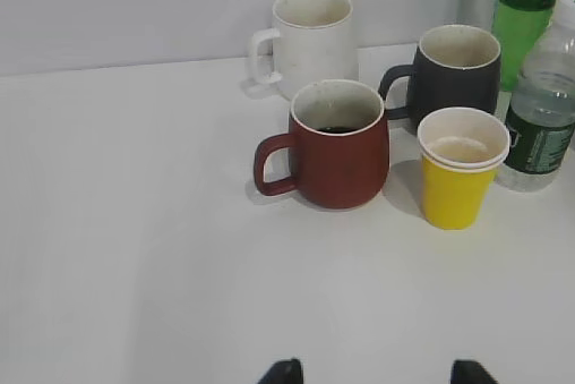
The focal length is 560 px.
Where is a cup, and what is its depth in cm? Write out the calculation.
Pixel: (312, 33)
Endpoints: (249, 51), (355, 43)
Size in pixels = √((355 - 249)² + (51 - 43)²) = 106 px
True size ≈ 10.7 cm
Depth = focal length · true size / size in pixels = 560 · 10.7 / 106 = 56.5 cm
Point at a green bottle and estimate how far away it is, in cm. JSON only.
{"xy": [522, 19], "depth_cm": 55.7}
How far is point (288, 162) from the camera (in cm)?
53.0
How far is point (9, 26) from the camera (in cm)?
58.4
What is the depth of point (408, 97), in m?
0.549
